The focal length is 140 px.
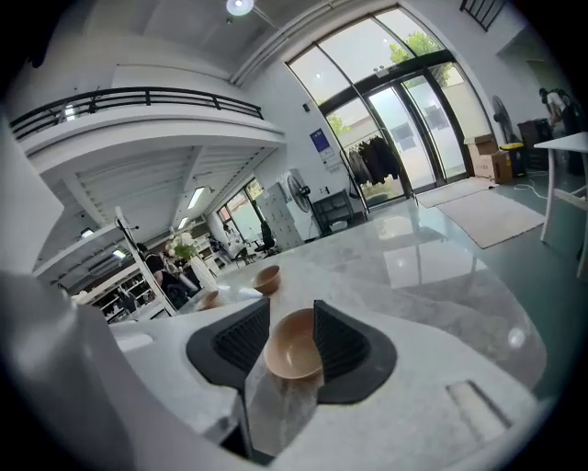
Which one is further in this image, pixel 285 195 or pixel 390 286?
pixel 285 195

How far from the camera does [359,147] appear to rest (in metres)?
2.287

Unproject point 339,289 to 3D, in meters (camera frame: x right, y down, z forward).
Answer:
(0.115, 0.132, 0.303)

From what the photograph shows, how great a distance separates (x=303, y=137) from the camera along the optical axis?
2.856 metres

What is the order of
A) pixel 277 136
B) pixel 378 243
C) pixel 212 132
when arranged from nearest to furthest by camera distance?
pixel 378 243 → pixel 212 132 → pixel 277 136

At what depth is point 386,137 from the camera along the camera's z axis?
2.205 metres

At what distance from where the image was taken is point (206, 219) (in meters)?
5.302

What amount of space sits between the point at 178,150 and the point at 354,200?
3.522 metres

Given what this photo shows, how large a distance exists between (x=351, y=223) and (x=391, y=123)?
7.692ft

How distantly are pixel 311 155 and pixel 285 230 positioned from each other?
1.959 metres

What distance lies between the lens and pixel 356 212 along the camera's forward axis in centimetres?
295.6

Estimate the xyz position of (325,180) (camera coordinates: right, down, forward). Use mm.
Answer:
(811, -1193, 3028)

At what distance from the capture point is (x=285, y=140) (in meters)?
3.087

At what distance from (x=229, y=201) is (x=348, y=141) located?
452.8 cm

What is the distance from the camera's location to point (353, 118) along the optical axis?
2.356 meters

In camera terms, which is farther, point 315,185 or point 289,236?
point 289,236

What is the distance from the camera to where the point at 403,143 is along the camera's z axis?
212.0cm
